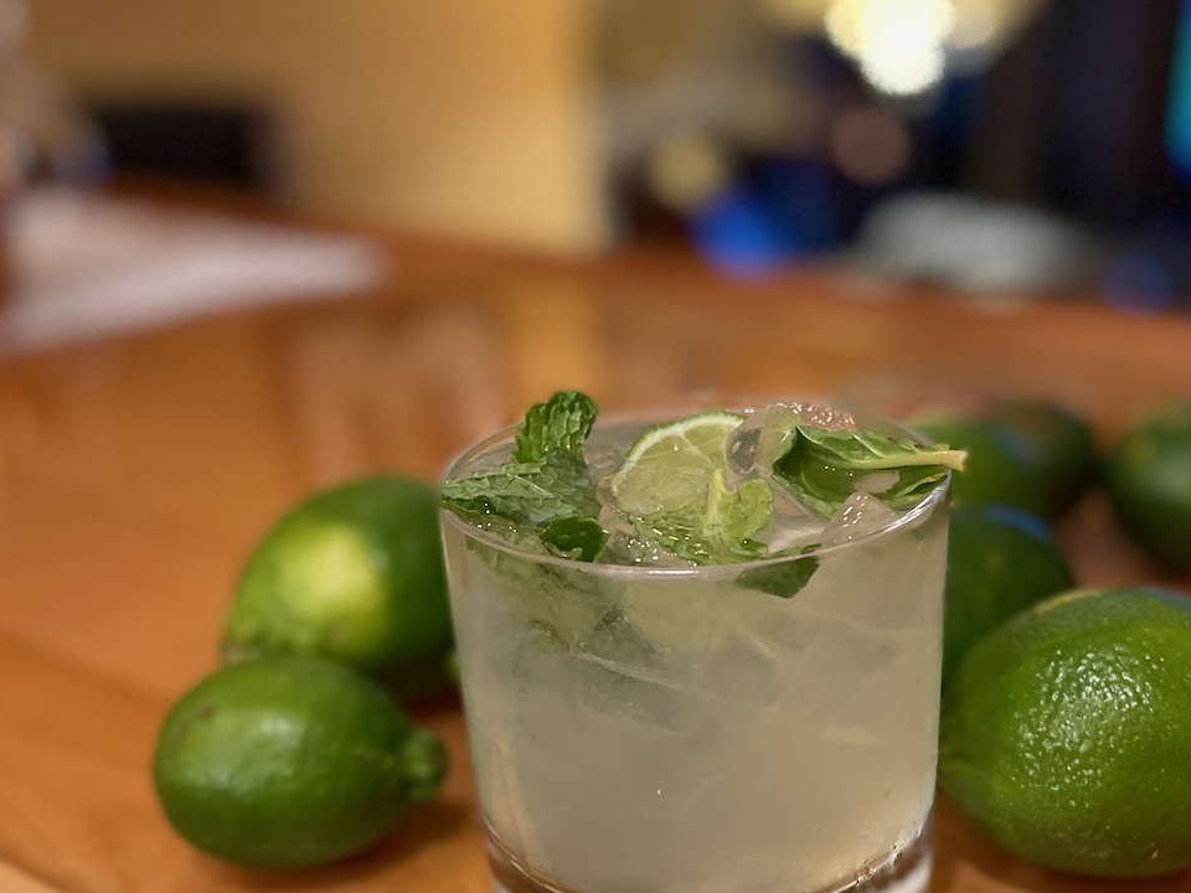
How far do you reckon the cocktail drink at pixel (702, 719) is from the green mint garnish at pixel (860, 466)? Measure in centimeters. approx. 5.0 cm
If I'm looking through this camera, how far away is the pale green liquid at pixel (702, 722)? Measure in centimeters. approx. 31.6 cm
How far does the camera sit from the cocktail drink at pixel (702, 719)? Measure in centimeters. approx. 31.6 cm
